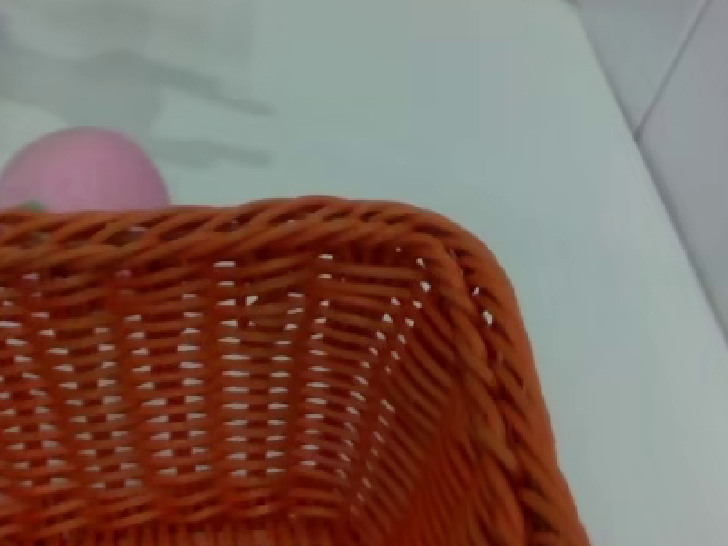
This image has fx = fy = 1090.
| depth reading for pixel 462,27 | 755 mm |
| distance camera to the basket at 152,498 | 366 mm |
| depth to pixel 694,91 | 607 mm |
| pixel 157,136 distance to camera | 569 mm |
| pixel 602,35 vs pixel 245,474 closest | pixel 245,474 |
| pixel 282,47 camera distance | 673 mm |
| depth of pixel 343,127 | 621 mm |
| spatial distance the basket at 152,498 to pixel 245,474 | 33 mm |
